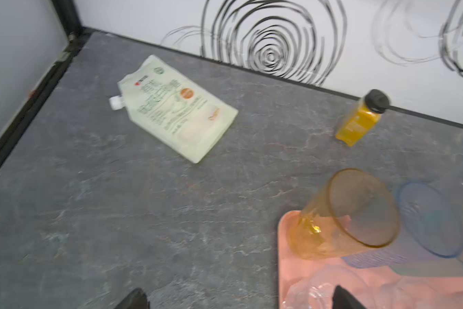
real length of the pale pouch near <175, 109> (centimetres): 20.8
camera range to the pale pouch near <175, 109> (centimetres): 41.2
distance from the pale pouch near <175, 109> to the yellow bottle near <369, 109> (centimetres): 34.4
